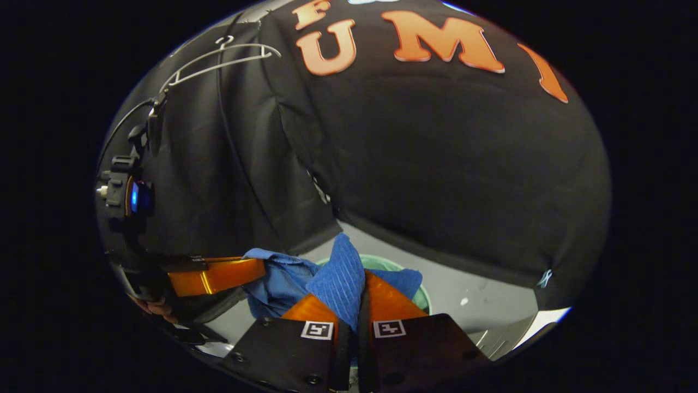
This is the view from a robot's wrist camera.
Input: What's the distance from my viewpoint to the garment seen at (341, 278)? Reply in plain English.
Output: The camera sees the garment seen at (341, 278) at a depth of 4.3 inches.
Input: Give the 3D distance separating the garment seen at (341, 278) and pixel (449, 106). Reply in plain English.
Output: Taking depth into account, the garment seen at (341, 278) and pixel (449, 106) are 22.8 inches apart.
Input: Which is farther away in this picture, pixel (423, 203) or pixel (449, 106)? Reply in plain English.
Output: Ranking pixel (423, 203) and pixel (449, 106) by depth, the farther comes out as pixel (423, 203).
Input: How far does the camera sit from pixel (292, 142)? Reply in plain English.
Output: From the viewpoint of this photo, pixel (292, 142) is 36.0 inches away.
